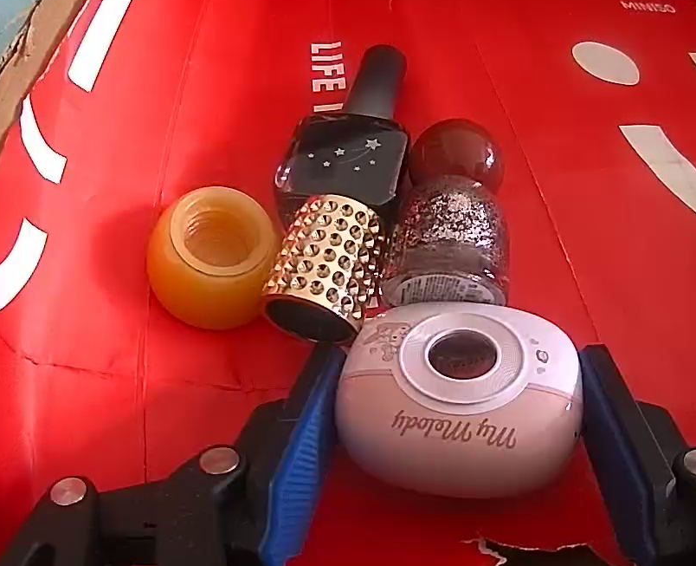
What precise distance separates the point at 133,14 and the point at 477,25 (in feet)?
0.464

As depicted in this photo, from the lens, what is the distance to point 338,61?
19.8 centimetres

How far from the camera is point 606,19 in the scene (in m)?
0.216

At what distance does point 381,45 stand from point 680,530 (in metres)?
0.170

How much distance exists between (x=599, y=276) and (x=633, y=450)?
0.075m

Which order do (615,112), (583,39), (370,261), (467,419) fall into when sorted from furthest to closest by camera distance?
(583,39) > (615,112) > (370,261) > (467,419)

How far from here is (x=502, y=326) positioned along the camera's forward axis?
0.350ft

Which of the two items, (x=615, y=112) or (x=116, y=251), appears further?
(x=615, y=112)

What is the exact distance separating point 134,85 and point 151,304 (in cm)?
7.5

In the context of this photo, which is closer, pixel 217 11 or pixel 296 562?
pixel 296 562

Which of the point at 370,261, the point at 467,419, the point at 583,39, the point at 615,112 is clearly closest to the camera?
the point at 467,419

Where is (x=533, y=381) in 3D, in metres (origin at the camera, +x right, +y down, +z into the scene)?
(0.035, 0.020, 0.097)

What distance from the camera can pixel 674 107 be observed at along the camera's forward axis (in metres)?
0.181

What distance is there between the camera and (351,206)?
0.131 m

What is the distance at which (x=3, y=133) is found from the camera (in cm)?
10.5

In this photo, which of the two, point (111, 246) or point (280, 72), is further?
point (280, 72)

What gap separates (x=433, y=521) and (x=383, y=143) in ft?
0.322

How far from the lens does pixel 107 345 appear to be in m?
0.121

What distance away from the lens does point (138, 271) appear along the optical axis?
0.134 metres

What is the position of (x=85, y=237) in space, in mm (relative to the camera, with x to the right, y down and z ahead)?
(-71, -10, 130)

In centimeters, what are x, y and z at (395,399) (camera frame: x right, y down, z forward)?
(0.8, 2.2, 9.9)

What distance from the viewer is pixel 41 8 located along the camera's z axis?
4.61 inches
